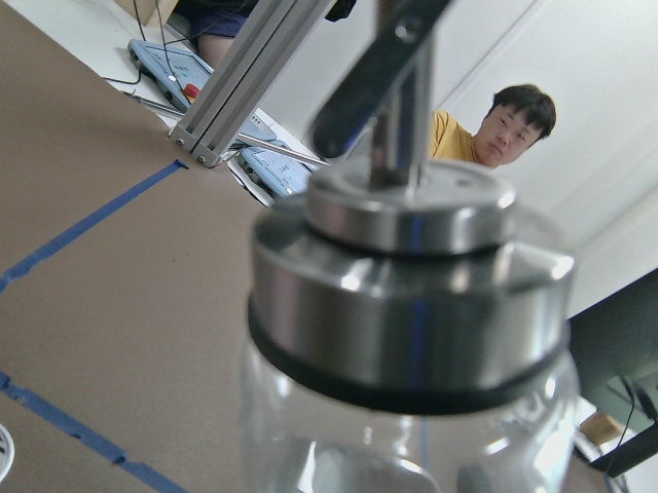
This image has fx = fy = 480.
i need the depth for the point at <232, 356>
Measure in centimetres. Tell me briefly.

The estimated depth of the point at <232, 356> from the camera is 40.2 centimetres.

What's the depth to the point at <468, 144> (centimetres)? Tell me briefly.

The point at <468, 144> sits 162.7 centimetres from the camera.

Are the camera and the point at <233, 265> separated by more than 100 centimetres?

no

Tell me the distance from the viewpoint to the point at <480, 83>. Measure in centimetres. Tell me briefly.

From the viewpoint of this photo, the point at <480, 83> is 229.0 centimetres away.

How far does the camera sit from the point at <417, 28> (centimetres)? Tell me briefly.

Seen from the camera, the point at <417, 28> lies at a depth of 22.6 centimetres.

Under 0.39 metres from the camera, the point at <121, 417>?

yes

